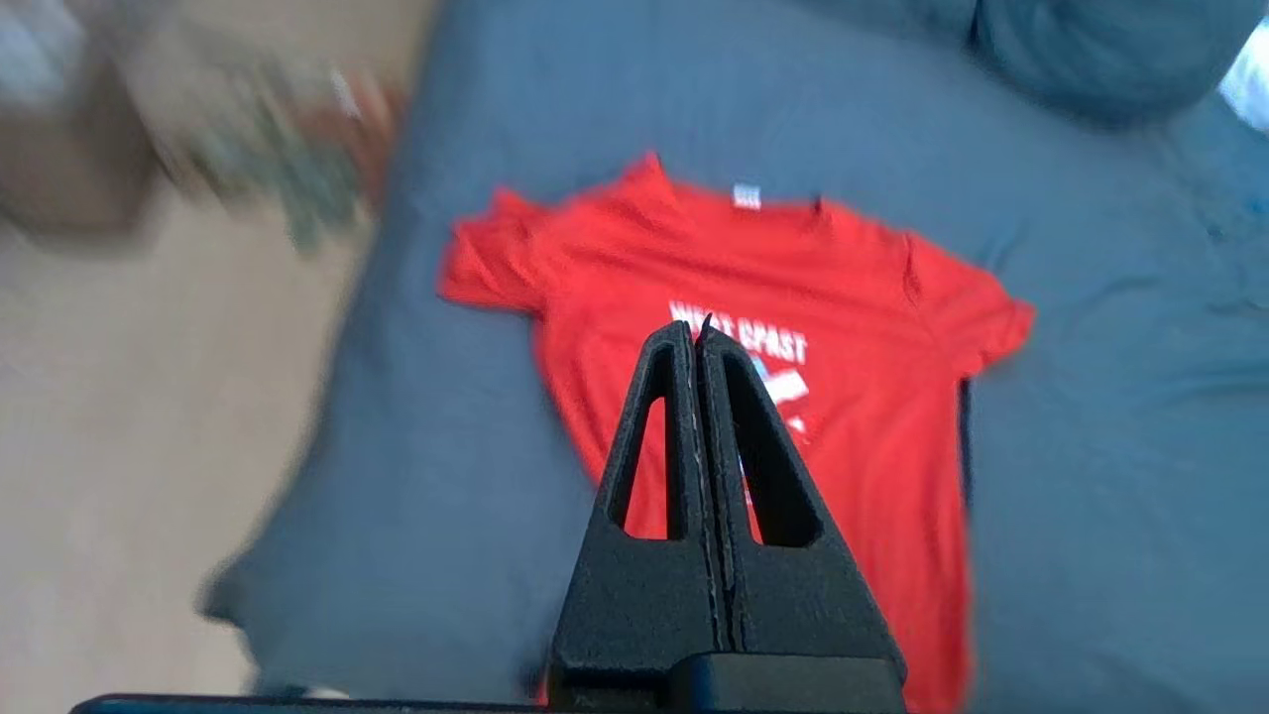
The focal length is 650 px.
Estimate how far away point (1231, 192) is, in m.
1.020
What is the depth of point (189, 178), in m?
1.059
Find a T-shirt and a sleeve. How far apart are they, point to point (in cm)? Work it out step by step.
T-shirt: at (865, 318), depth ≈ 63.3 cm
Sleeve: at (976, 318), depth ≈ 65.9 cm
Offset across the image ≈ 12.4 cm
Depth offset = 65.9 - 63.3 = 2.6 cm
Straight-line distance = sqrt(offset across the image^2 + depth offset^2) = sqrt(12.4^2 + 2.6^2) = 12.7 cm
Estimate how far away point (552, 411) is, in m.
0.481
